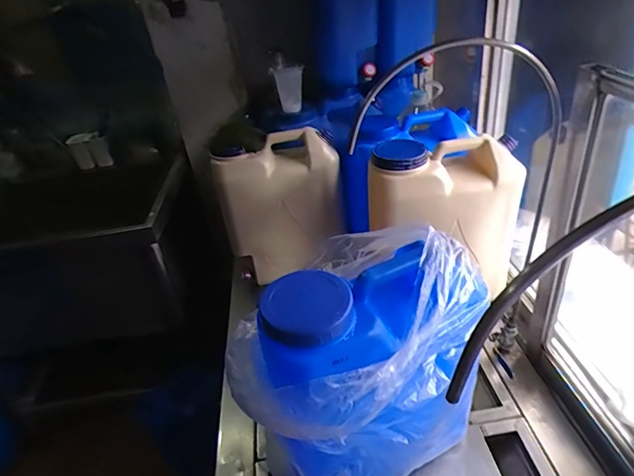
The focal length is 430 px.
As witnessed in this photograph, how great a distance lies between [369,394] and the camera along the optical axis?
510 millimetres

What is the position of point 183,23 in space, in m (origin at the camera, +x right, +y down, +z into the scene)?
(-0.412, -0.661, 1.319)

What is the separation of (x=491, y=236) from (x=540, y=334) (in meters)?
0.237

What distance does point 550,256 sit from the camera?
0.792ft

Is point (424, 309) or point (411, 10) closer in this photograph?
point (424, 309)

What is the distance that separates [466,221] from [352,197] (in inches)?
12.68

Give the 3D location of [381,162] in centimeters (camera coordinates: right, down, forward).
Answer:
(13.7, -16.1, 90.8)

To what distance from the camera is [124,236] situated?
1166mm

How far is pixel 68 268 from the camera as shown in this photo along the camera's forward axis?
4.111 feet

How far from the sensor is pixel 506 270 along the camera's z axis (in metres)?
1.052

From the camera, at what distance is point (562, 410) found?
2.843 feet

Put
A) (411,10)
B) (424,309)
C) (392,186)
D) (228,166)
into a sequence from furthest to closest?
(411,10), (228,166), (392,186), (424,309)

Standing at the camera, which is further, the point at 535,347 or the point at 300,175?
the point at 300,175

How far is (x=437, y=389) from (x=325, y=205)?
687mm

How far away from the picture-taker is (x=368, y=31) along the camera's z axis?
1.303 m

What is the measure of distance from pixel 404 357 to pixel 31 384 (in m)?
1.561

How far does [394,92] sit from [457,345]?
3.416 feet

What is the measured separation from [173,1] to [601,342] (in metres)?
1.545

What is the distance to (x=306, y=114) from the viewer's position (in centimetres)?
124.6

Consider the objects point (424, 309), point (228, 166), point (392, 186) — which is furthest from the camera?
point (228, 166)

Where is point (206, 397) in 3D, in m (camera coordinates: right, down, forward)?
(-0.347, 0.500, 1.338)

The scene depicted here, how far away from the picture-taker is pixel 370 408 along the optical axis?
0.503 m

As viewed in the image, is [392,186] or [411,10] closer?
[392,186]
